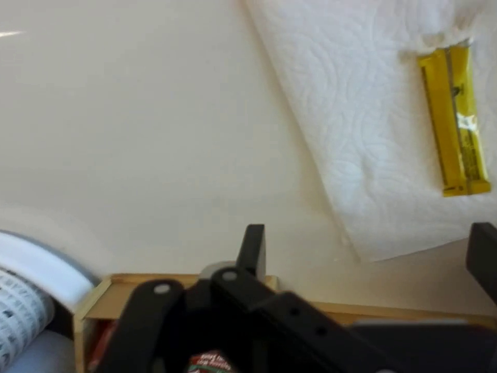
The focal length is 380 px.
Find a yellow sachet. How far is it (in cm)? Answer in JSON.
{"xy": [445, 65], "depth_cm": 21.6}
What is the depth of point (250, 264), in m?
0.13
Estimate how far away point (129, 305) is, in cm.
10.1
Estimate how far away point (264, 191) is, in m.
0.29
